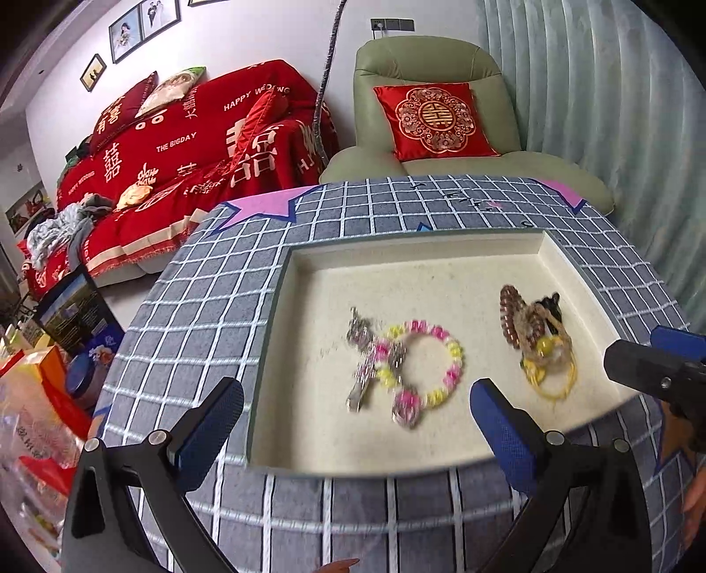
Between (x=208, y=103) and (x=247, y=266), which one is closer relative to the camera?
(x=247, y=266)

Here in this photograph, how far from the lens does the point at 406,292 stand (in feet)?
0.820

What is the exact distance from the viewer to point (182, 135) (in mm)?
1124

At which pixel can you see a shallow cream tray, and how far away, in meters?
(441, 246), 0.270 meters

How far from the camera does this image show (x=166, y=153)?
1155 millimetres

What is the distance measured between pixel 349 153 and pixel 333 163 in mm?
90

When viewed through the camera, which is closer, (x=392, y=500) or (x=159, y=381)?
(x=392, y=500)

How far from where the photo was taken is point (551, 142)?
2.719 feet

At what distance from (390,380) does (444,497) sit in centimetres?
8.6

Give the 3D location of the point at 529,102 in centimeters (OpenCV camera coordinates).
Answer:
(83.1, -95.9, 83.7)

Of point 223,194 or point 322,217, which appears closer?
point 322,217

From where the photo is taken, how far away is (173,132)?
1.104 m

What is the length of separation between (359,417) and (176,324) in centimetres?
22.7

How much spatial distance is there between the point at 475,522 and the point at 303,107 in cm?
154.7

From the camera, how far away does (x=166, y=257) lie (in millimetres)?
1016

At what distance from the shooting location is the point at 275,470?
12.5 centimetres

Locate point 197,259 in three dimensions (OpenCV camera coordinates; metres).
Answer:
(-0.232, -0.061, 0.346)

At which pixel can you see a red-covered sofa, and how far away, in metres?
[185, 154], 1.175 metres

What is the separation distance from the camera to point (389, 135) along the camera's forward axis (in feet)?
3.029

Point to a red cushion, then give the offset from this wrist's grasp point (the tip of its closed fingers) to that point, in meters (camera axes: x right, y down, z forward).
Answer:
(434, 120), offset (0.294, -0.716, 0.695)
